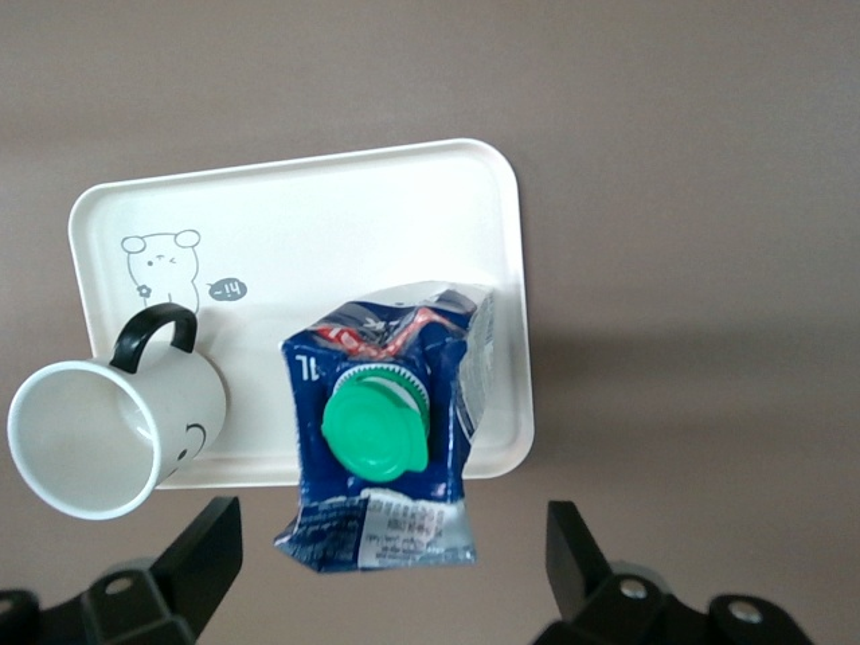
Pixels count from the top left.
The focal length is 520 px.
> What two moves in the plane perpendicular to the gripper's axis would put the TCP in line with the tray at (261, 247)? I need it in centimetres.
You'd move 10.4 cm left and 8.9 cm up.
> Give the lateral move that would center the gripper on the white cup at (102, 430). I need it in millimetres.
It comes to 213 mm left.
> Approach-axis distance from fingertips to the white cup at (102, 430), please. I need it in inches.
7.4 in more.
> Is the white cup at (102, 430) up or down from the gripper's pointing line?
Go down.
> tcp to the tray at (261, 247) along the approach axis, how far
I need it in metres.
Approx. 0.202 m.
